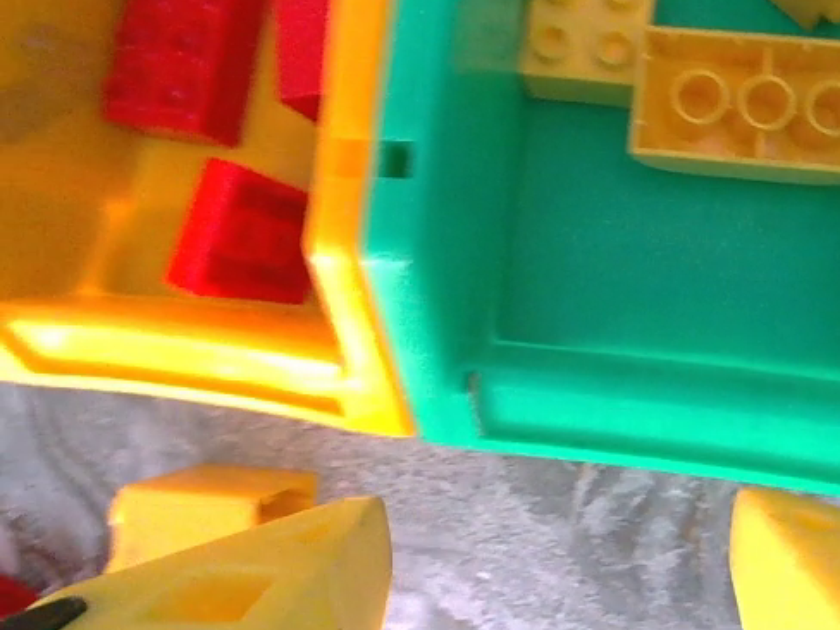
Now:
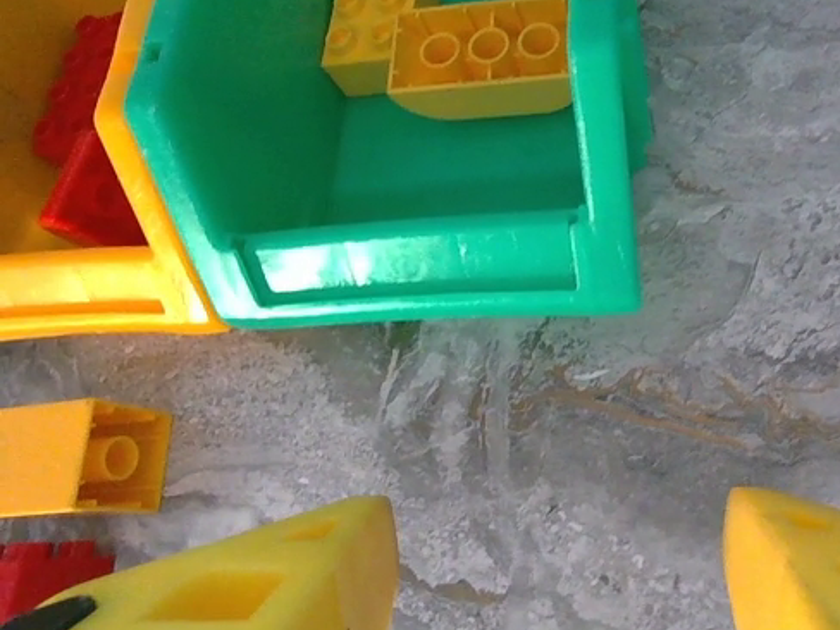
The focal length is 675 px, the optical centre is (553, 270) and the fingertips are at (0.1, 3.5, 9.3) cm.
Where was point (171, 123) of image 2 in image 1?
[424, 270]
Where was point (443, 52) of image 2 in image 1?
[704, 101]
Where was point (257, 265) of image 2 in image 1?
[489, 401]
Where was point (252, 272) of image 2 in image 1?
[480, 410]
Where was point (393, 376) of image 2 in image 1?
[590, 475]
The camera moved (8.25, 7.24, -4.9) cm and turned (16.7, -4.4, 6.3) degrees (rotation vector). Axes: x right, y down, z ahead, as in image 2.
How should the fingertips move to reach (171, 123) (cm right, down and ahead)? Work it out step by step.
Match in image 1: (424, 270)
Lens distortion: small
Without the rotation = (424, 270) rotated by (-16.7, 4.4, -6.3) degrees = (485, 483)
Parallax in y = 483 - 123 = 360 px
Pixels from centre = 483 - 270 = 213 px
Depth = (focal length * move down - pixels from centre * move ahead) / parallax = (675 * 7.24 - 213 * (-4.9)) / 360 = (4887 - (-1043.7)) / 360 = 5930.7 / 360 = 16.5 cm
Right of the camera = (x - centre x) * depth / focal length = (171 - 553) * 16.5 / 675 = -9.3 cm
Down from the camera = (y - centre y) * depth / focal length = (123 - 270) * 16.5 / 675 = -3.6 cm
From the fingertips = (right, down, depth) - fingertips = (-9.3, -3.6, 16.5) - (0.1, 3.5, 9.3) = (-9.4, -7.1, 7.2) cm
Is that point where the fingertips would close? no
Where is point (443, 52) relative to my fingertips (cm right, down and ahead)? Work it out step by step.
Match in image 1: (704, 101)
Lens distortion: small
Without the rotation = (704, 101) rotated by (-16.7, 4.4, -6.3) degrees = (745, 282)
Parallax in x = 745 - 443 = 302 px
Pixels from centre = 745 - 553 = 192 px
Depth = (focal length * move right - pixels from centre * move ahead) / parallax = (675 * 8.25 - 192 * (-4.9)) / 302 = (5568.75 - (-940.8)) / 302 = 6509.55 / 302 = 21.6 cm
Right of the camera = (x - centre x) * depth / focal length = (443 - 553) * 21.6 / 675 = -3.5 cm
Down from the camera = (y - centre y) * depth / focal length = (52 - 270) * 21.6 / 675 = -7.0 cm
From the fingertips = (right, down, depth) - fingertips = (-3.5, -7.0, 21.6) - (0.1, 3.5, 9.3) = (-3.6, -10.5, 12.3) cm
Is that point where the fingertips would close? no
